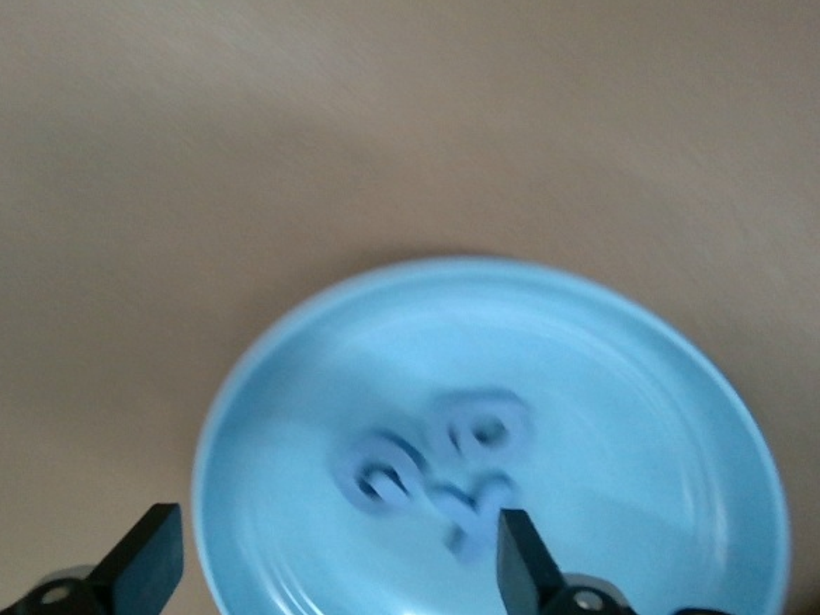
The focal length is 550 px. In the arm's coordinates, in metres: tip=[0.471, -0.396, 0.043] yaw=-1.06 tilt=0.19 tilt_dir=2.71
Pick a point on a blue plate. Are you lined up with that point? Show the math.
Blue plate: pixel (643, 476)
Spot straight below the gripper: (363, 475)
Gap right in the image ≈ 0.098 m
Gap up in the image ≈ 0.005 m
Image right, in the arm's axes = (cos(yaw), sin(yaw)) = (cos(-1.06), sin(-1.06)) = (0.489, -0.872)
Image up, in the arm's axes = (-sin(yaw), cos(yaw)) = (0.872, 0.489)
Move = gap right × image right + gap up × image up = 0.098 × (0.489, -0.872) + 0.005 × (0.872, 0.489) = (0.052, -0.083) m
Target = tip + move = (0.471, -0.396) + (0.052, -0.083) = (0.523, -0.479) m
Length of the move = √(0.052² + (-0.083)²) = 0.098 m
Lined up (within 0.02 m)? 0.098 ≥ 0.02, so no
